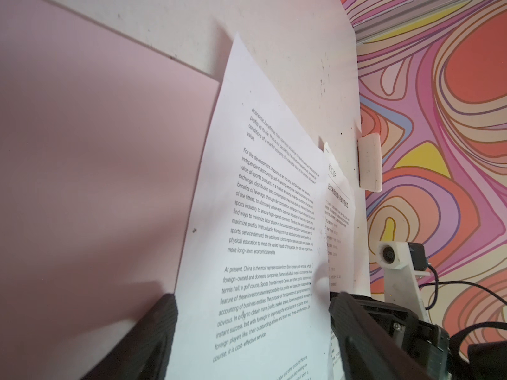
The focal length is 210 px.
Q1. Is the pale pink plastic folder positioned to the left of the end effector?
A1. Yep

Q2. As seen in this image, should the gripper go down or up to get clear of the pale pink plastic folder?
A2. Down

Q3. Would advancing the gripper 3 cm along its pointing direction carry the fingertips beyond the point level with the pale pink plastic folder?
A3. Yep

